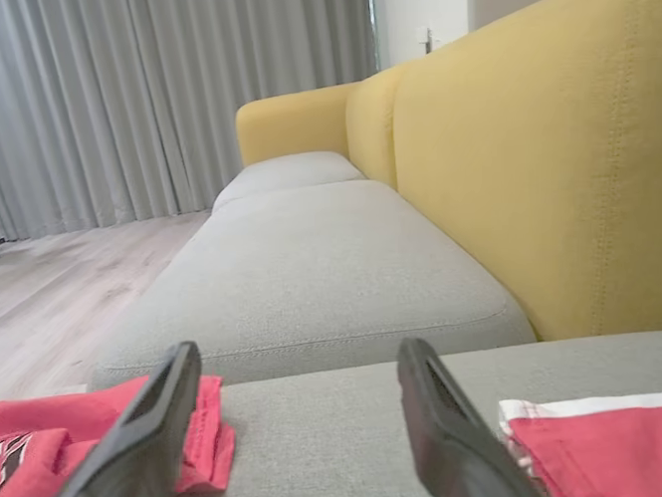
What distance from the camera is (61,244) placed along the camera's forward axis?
311.4 centimetres

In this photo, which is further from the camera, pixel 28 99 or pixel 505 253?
pixel 28 99

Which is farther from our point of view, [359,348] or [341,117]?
[341,117]

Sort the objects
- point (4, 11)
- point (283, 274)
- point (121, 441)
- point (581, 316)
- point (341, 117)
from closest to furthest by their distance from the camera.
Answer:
point (121, 441) < point (581, 316) < point (283, 274) < point (341, 117) < point (4, 11)

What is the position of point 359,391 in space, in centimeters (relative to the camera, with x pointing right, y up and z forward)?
(2.2, -10.9, 36.4)

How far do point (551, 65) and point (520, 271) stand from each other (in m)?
0.242

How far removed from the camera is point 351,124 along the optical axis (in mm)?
2409

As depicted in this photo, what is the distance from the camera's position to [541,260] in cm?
60.9

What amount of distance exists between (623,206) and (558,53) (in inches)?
7.06

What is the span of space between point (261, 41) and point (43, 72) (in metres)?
1.482

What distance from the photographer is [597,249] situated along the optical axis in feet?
1.740

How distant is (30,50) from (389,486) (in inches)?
154.32

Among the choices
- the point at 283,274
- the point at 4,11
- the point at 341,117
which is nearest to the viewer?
the point at 283,274

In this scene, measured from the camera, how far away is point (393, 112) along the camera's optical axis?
157.4cm

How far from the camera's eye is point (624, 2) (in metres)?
0.496

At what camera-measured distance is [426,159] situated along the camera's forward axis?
114.9 centimetres

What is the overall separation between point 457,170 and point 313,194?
1.660 ft

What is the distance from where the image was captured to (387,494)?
9.93 inches

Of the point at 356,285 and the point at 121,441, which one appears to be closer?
the point at 121,441

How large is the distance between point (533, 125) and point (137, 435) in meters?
0.623

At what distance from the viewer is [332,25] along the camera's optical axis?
11.168 ft

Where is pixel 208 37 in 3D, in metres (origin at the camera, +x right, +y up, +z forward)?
(-0.809, 1.373, 3.360)

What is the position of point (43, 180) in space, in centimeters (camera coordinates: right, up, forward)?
(-207.0, 49.3, 345.9)
